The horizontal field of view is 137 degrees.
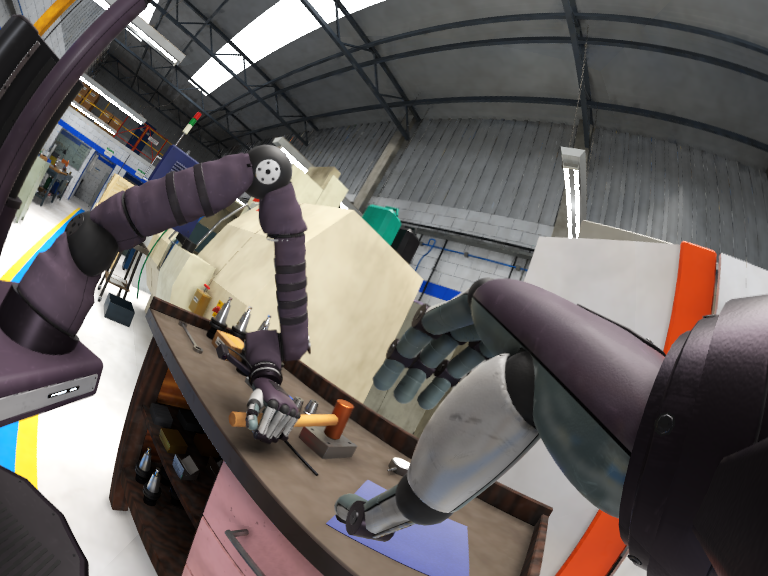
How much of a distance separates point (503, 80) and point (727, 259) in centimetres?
551.4

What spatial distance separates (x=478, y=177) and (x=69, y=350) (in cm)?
576.4

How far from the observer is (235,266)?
5.910ft

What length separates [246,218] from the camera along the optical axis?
226.8 cm

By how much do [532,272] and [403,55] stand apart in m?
5.462

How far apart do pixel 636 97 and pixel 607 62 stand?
0.764m

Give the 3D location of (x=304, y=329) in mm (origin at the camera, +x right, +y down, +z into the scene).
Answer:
(-159, 83, 626)

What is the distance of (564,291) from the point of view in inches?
39.66

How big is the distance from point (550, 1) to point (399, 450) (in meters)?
5.277

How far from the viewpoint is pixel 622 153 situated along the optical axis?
398.7 cm

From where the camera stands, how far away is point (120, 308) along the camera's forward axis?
7.851 feet

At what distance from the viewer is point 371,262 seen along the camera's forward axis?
6.981 ft

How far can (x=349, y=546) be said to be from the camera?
1.027 ft

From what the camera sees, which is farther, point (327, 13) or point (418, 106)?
point (418, 106)

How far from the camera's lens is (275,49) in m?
5.992

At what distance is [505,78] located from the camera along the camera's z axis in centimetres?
453.3

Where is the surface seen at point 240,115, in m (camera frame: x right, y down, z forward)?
(-5.412, -6.505, 10.053)

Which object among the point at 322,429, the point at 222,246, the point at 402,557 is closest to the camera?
the point at 402,557

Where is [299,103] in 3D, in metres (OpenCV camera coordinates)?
(-2.463, -5.378, 8.066)

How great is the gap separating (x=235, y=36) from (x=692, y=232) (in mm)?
10296

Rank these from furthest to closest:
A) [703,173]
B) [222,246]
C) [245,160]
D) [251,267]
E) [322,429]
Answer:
[703,173] > [222,246] > [251,267] > [322,429] > [245,160]

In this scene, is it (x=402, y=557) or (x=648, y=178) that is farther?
(x=648, y=178)

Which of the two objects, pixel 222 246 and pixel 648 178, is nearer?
pixel 222 246
